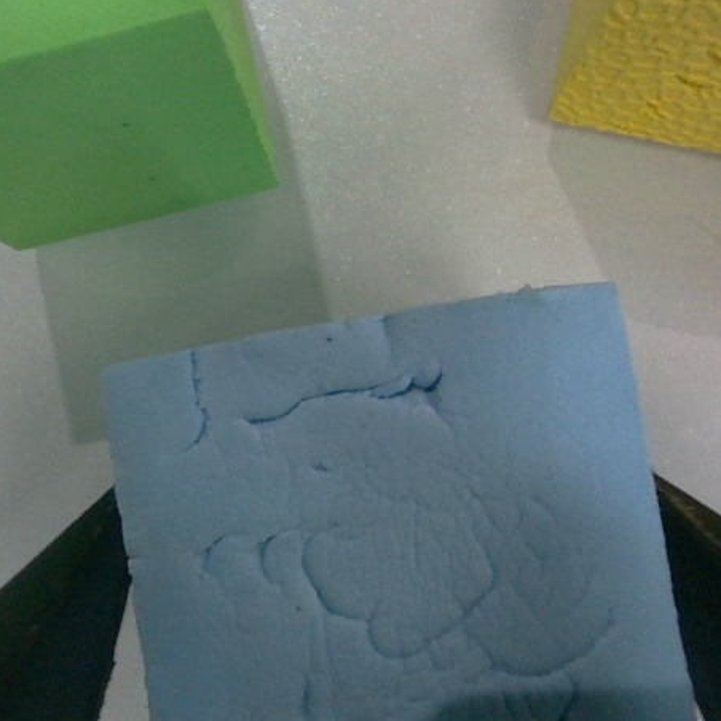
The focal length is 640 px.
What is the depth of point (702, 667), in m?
0.082
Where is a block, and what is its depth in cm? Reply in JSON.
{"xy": [391, 517], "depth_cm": 7.1}
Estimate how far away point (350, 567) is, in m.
0.070
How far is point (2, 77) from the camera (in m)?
0.088
